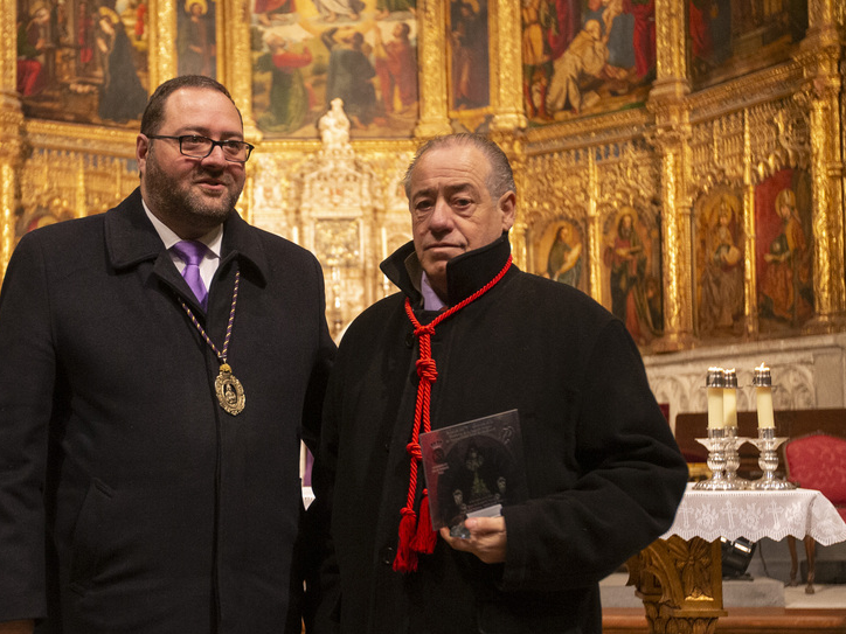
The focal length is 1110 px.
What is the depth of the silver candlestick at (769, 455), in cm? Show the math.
Edges: (771, 427), (771, 490)
True size ≈ 23.8 cm
Size in the image = 490 − 427 = 63 px
Depth = focal length × true size / size in the image = 1110 × 23.8 / 63 = 419.3 cm
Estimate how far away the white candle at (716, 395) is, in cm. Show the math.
Edges: (715, 366), (715, 430)
True size ≈ 24.4 cm
Size in the image = 430 − 366 = 64 px
Depth = focal length × true size / size in the image = 1110 × 24.4 / 64 = 423.2 cm
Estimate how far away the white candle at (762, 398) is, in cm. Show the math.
Edges: (761, 363), (766, 430)
True size ≈ 25.7 cm
Size in the image = √((766 − 761)² + (430 − 363)²) = 67 px
Depth = focal length × true size / size in the image = 1110 × 25.7 / 67 = 425.8 cm
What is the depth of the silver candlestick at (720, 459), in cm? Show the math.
Edges: (717, 428), (717, 490)
True size ≈ 23.5 cm
Size in the image = 490 − 428 = 62 px
Depth = focal length × true size / size in the image = 1110 × 23.5 / 62 = 420.7 cm
